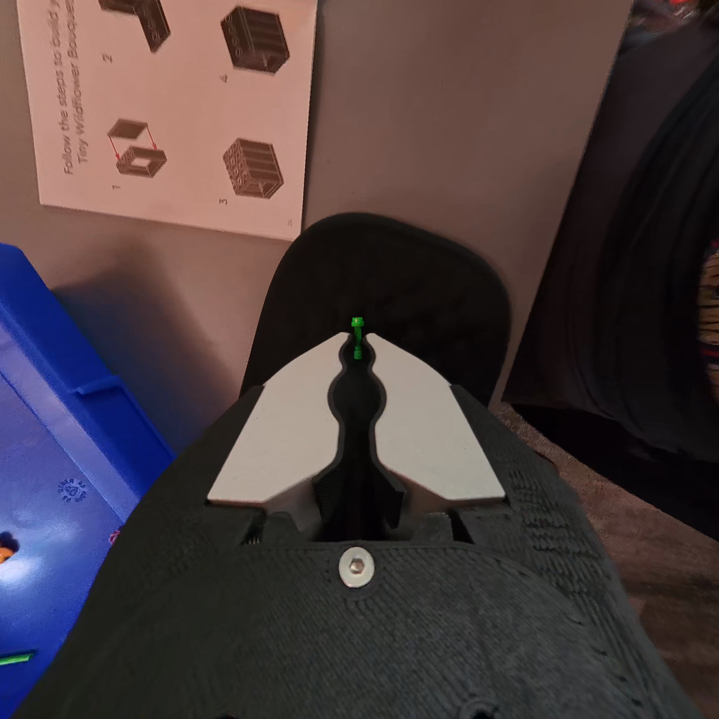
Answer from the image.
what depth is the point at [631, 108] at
~164 millimeters
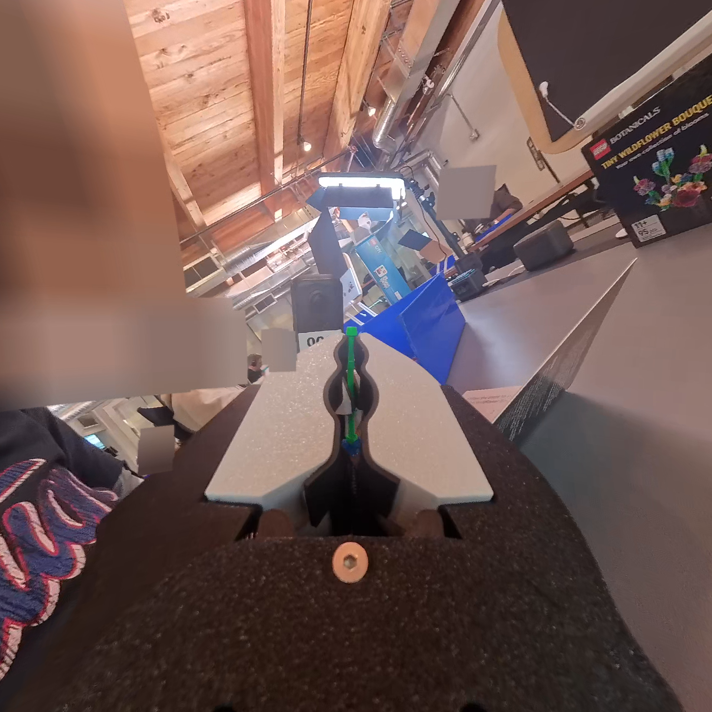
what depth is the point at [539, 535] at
~58 millimeters
